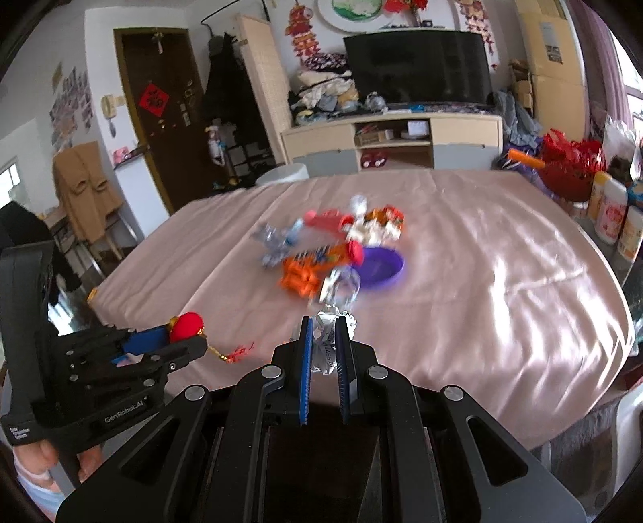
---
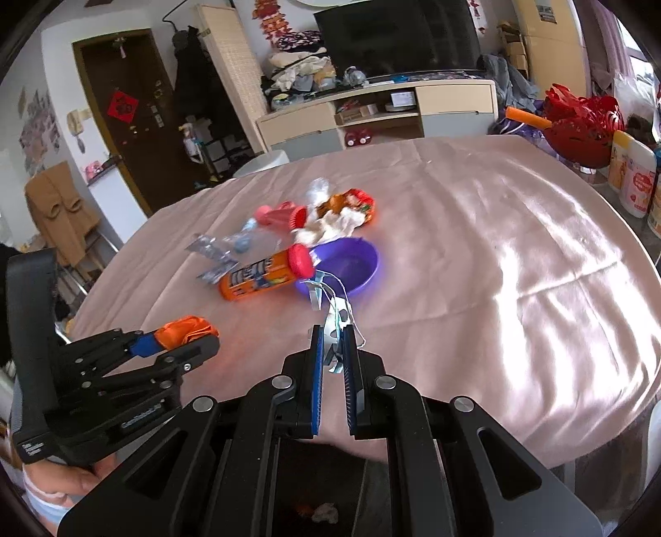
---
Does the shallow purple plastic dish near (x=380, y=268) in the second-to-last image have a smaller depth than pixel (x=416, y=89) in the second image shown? yes
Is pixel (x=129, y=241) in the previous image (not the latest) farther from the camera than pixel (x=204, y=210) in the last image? yes
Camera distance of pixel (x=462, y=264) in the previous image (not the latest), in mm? 261 millimeters
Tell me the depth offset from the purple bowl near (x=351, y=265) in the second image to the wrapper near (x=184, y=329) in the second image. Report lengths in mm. -52 millimeters
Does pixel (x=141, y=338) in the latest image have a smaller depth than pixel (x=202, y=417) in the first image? no
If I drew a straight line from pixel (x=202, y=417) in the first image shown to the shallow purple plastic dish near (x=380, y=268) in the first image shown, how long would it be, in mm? 262 millimeters
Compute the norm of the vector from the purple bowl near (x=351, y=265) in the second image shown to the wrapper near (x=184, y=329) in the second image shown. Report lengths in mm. 158 millimeters
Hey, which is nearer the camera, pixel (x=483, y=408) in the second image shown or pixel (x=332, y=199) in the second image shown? pixel (x=483, y=408) in the second image shown
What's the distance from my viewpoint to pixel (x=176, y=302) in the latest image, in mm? 274 millimeters
